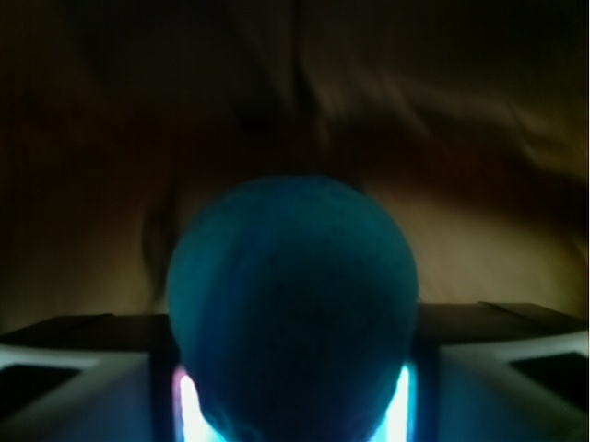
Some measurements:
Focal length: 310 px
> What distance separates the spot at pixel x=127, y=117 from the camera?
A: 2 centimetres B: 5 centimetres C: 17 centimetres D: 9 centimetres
D
